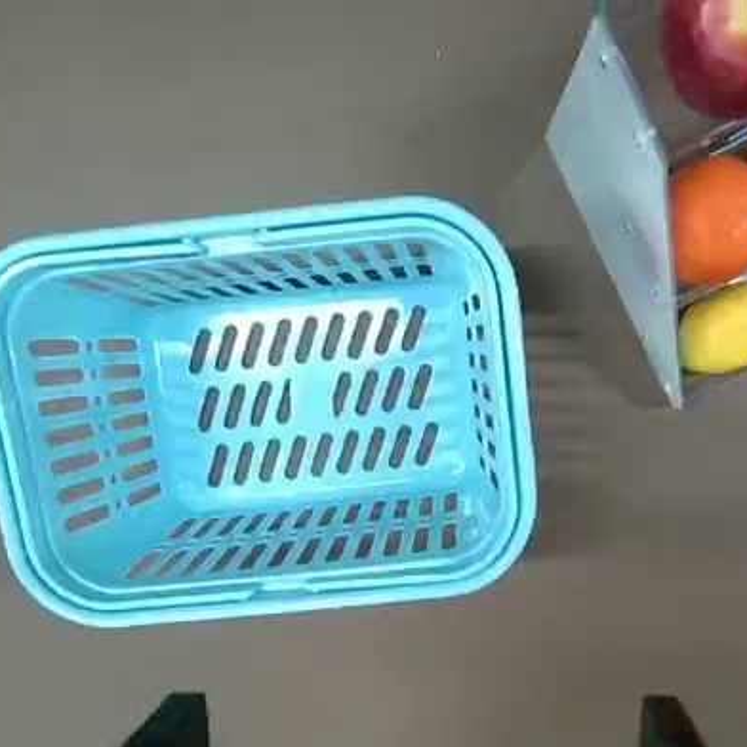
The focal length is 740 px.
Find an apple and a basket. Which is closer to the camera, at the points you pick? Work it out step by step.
Apple: at (738, 56), depth ≈ 32.2 cm
Basket: at (260, 414), depth ≈ 61.1 cm
Comparison: 32.2 < 61.1
Closer: apple
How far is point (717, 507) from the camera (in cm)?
61.6
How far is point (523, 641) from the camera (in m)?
0.635
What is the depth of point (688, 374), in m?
0.599
